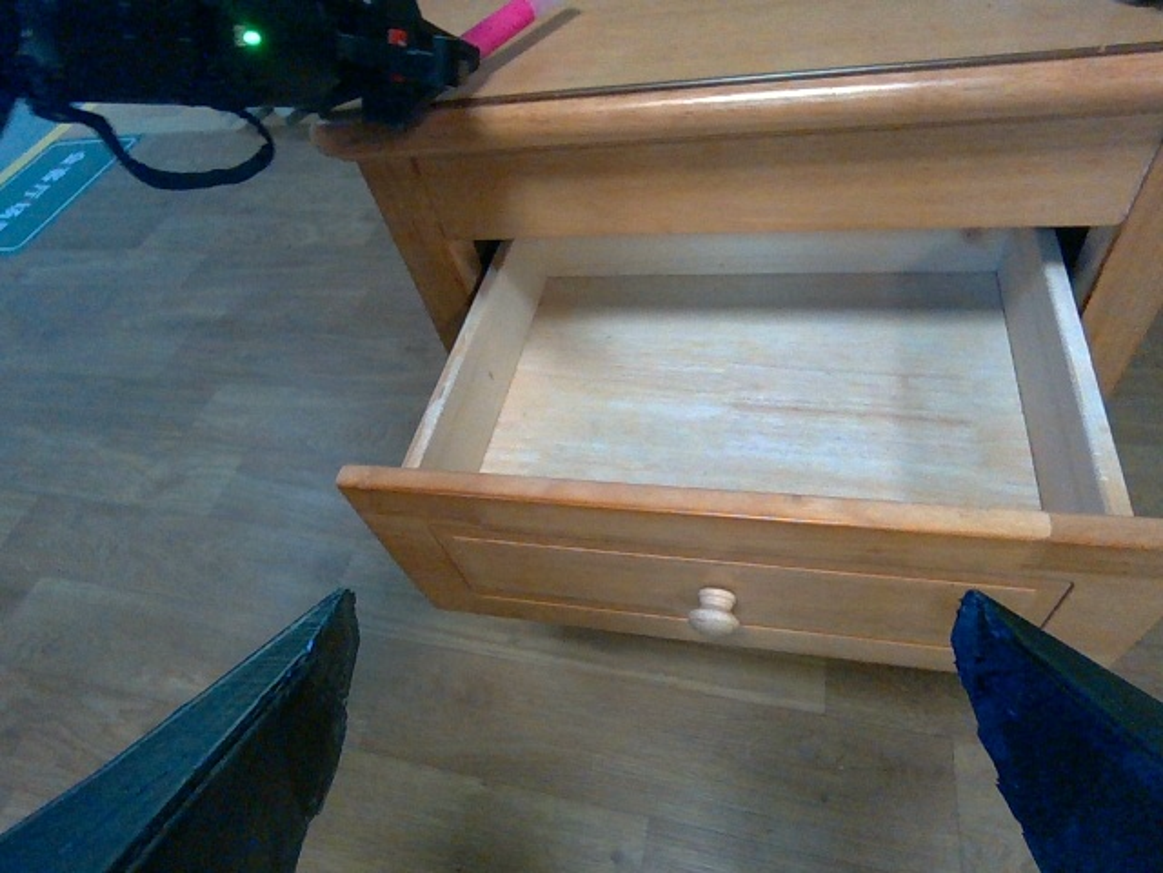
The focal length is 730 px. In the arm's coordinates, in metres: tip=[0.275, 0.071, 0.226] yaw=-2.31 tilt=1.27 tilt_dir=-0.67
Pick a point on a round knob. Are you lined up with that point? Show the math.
Round knob: pixel (713, 619)
Going straight down, the gripper lands: below the picture
Offset right in the picture ≈ 0.006 m
Offset up in the picture ≈ 0.121 m
Picture right, in the arm's axes = (cos(yaw), sin(yaw)) = (cos(-2.31), sin(-2.31)) = (-0.674, -0.739)
Picture up, in the arm's axes = (-sin(yaw), cos(yaw)) = (0.739, -0.674)
Move = offset right · picture right + offset up · picture up = 0.006 · (-0.674, -0.739) + 0.121 · (0.739, -0.674) = (0.085, -0.086) m
Goal = tip + move = (0.275, 0.071) + (0.085, -0.086) = (0.360, -0.015) m
Length of the move = √(0.085² + (-0.086)²) = 0.121 m
Lined up (within 0.02 m)? 0.121 ≥ 0.02, so no
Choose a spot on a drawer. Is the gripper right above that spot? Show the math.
Drawer: pixel (785, 441)
Going straight down, the gripper lands: below the picture
Offset right in the picture ≈ 0.063 m
Offset up in the picture ≈ 0.255 m
Picture right, in the arm's axes = (cos(yaw), sin(yaw)) = (cos(-2.31), sin(-2.31)) = (-0.674, -0.739)
Picture up, in the arm's axes = (-sin(yaw), cos(yaw)) = (0.739, -0.674)
Move = offset right · picture right + offset up · picture up = 0.063 · (-0.674, -0.739) + 0.255 · (0.739, -0.674) = (0.146, -0.218) m
Goal = tip + move = (0.275, 0.071) + (0.146, -0.218) = (0.421, -0.147) m
Length of the move = √(0.146² + (-0.218)²) = 0.262 m
Lined up (within 0.02 m)? 0.262 ≥ 0.02, so no
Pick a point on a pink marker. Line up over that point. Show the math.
Pink marker: pixel (486, 28)
Going straight down, the gripper lands: below the picture
Offset right in the picture ≈ -0.076 m
Offset up in the picture ≈ 0.397 m
Picture right, in the arm's axes = (cos(yaw), sin(yaw)) = (cos(-2.31), sin(-2.31)) = (-0.674, -0.739)
Picture up, in the arm's axes = (-sin(yaw), cos(yaw)) = (0.739, -0.674)
Move = offset right · picture right + offset up · picture up = -0.076 · (-0.674, -0.739) + 0.397 · (0.739, -0.674) = (0.345, -0.211) m
Goal = tip + move = (0.275, 0.071) + (0.345, -0.211) = (0.620, -0.140) m
Length of the move = √(0.345² + (-0.211)²) = 0.404 m
Lined up to begin with (within 0.02 m)? 0.404 ≥ 0.02, so no
